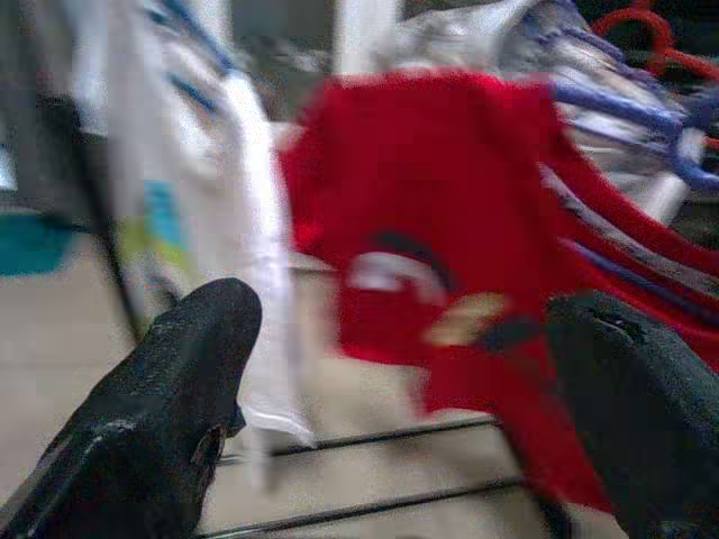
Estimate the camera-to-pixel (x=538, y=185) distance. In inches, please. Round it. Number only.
11
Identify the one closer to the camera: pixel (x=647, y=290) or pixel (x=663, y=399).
pixel (x=663, y=399)
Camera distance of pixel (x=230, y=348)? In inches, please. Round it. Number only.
3
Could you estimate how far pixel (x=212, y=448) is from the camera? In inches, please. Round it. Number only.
3
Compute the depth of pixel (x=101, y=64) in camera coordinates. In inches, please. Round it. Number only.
13
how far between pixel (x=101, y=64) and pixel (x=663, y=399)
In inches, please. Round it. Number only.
16
